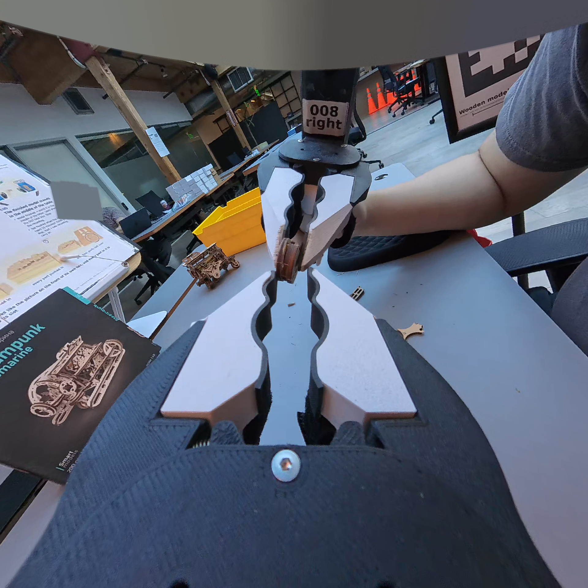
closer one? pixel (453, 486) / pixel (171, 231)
In the depth comparison of pixel (453, 486) and pixel (171, 231), the closer one is pixel (453, 486).
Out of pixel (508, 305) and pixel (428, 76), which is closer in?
Looking at pixel (508, 305) and pixel (428, 76), the camera sits closer to pixel (508, 305).
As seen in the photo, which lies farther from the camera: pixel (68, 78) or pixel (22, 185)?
Looking at pixel (68, 78) and pixel (22, 185), the one further back is pixel (68, 78).
